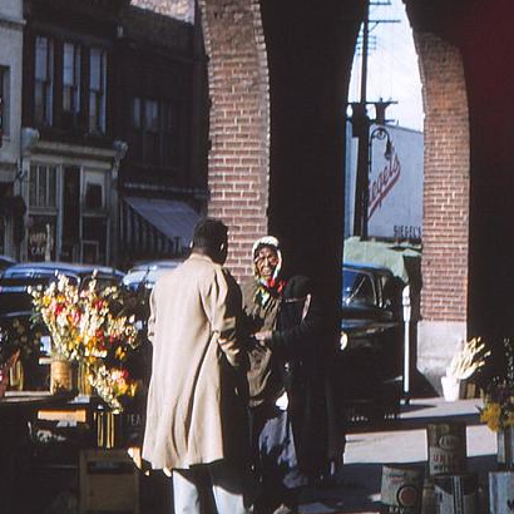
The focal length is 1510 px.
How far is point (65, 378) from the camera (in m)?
9.828
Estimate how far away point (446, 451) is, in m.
7.336
